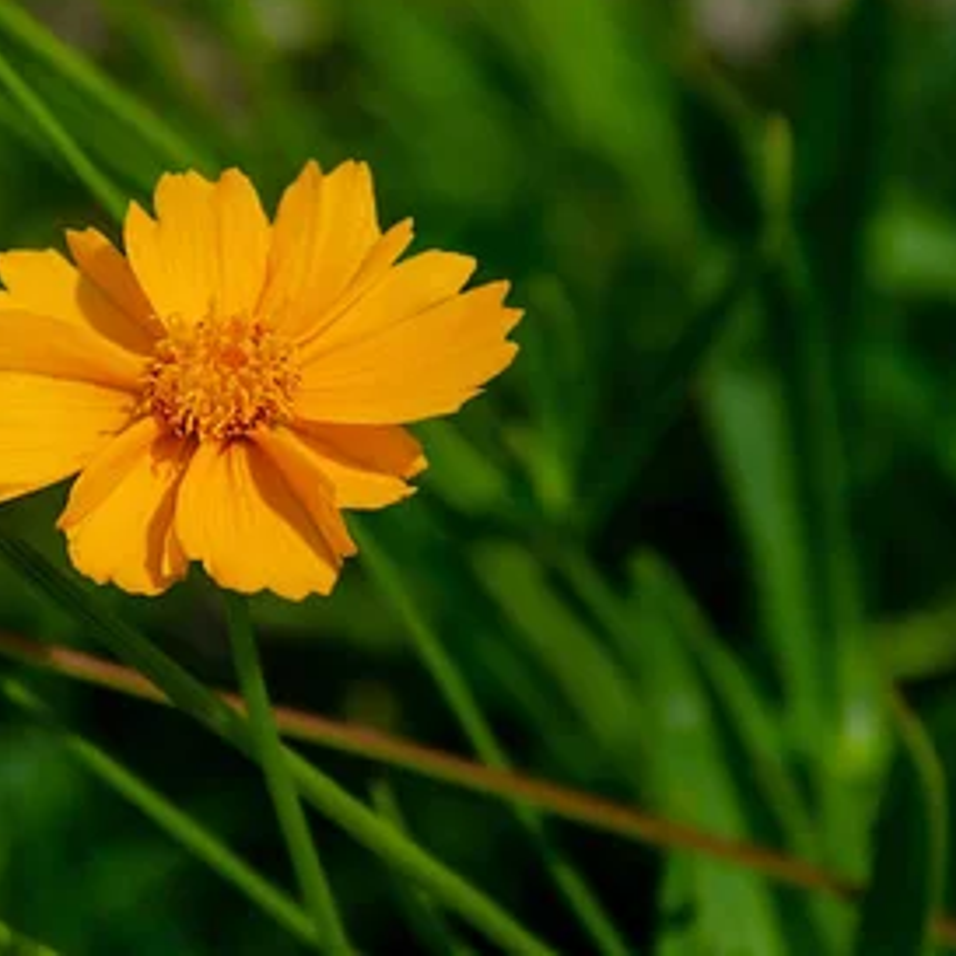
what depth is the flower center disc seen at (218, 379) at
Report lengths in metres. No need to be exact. Approximately 0.26 m.
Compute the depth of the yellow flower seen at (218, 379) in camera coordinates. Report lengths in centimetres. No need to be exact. That's 26 cm.
